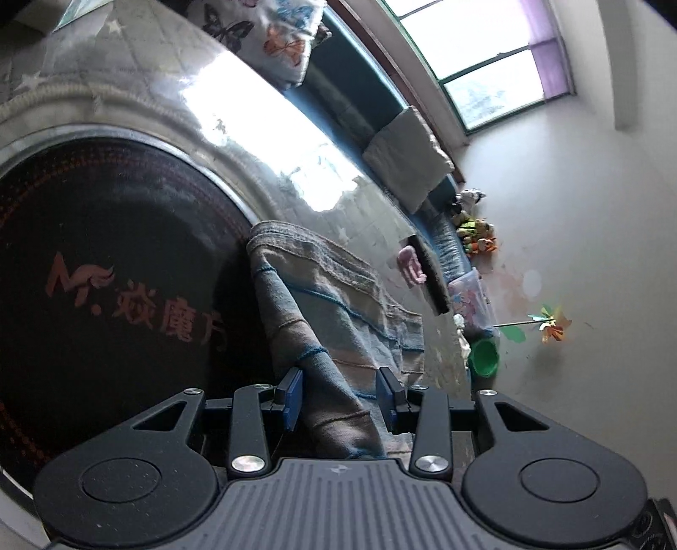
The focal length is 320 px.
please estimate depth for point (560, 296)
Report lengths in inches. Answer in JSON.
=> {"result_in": 67.8}
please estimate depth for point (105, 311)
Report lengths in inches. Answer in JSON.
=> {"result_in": 4.7}
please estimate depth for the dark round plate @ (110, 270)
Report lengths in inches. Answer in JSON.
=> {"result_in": 5.0}
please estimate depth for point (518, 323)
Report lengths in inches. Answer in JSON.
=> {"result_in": 69.6}
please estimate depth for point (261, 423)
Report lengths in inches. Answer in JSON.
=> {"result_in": 3.1}
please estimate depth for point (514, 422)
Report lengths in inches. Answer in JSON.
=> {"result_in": 3.0}
